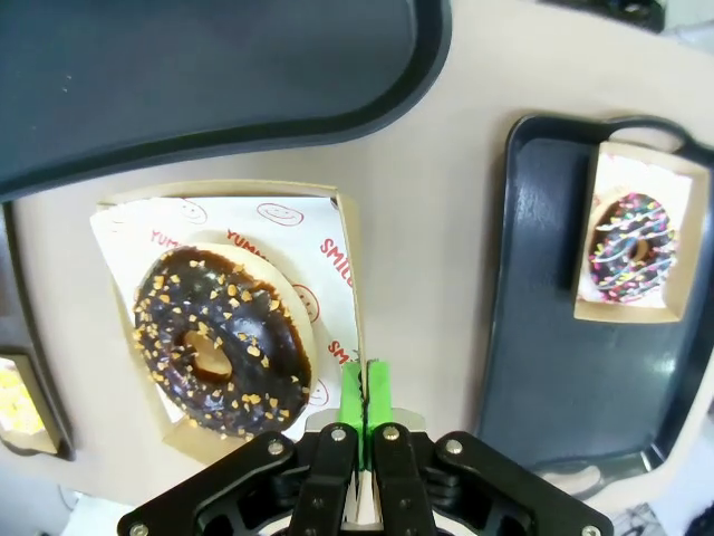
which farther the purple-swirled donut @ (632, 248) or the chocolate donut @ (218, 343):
The purple-swirled donut.
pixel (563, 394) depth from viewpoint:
36.4 cm.
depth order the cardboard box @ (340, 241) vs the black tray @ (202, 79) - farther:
The black tray.
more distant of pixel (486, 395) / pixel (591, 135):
Pixel (486, 395).
